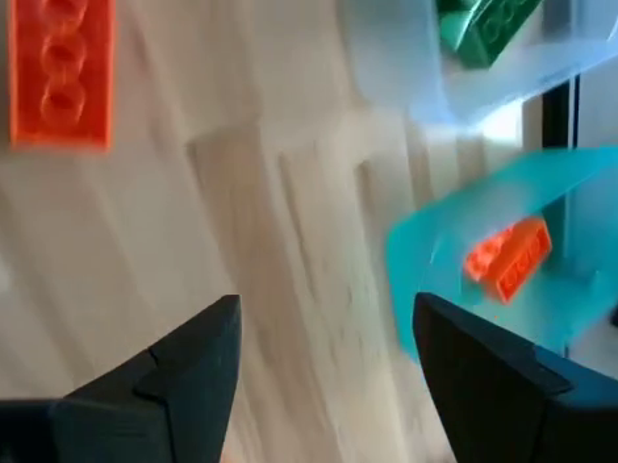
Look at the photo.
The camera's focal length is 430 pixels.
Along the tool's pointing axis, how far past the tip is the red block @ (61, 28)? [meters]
The red block @ (61, 28) lies ahead of the gripper tips, along the gripper axis, by 0.065 meters.
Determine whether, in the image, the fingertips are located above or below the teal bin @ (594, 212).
In the image, the fingertips are below the teal bin @ (594, 212).
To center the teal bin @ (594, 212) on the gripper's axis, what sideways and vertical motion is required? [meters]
The alignment correction needed for the teal bin @ (594, 212) in the gripper's frame is 0.225 meters right and 0.041 meters down.
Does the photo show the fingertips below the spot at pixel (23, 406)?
No.
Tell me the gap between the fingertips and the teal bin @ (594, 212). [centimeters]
Straight-line range from the fingertips to the teal bin @ (594, 212): 31.6 centimeters.
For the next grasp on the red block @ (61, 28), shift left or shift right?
For alignment with the red block @ (61, 28), the direction of travel is left.
